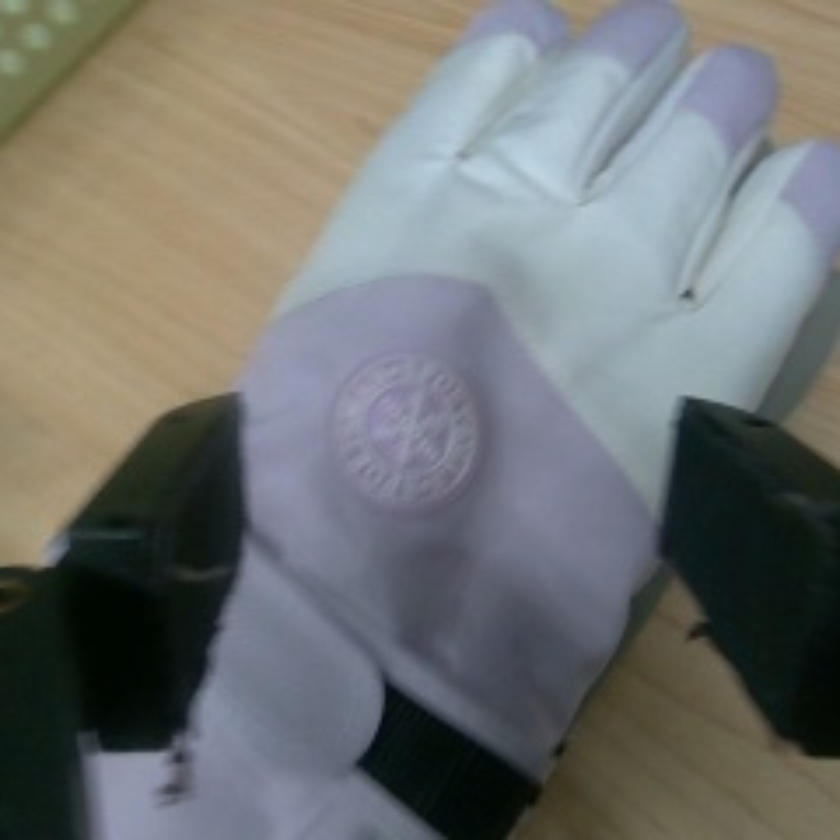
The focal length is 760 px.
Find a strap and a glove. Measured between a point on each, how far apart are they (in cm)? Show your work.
Strap: at (439, 775), depth: about 12.1 cm
Glove: at (565, 271), depth: about 15.1 cm
Offset in the image plane: about 9.1 cm
Depth offset = 15.1 - 12.1 = 3.0 cm
Straight-line distance = sqrt(offset in the image plane^2 + depth offset^2) = sqrt(9.1^2 + 3.0^2) = 9.6 cm
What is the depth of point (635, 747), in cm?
18.0
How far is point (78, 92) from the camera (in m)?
0.304
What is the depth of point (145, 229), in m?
0.270
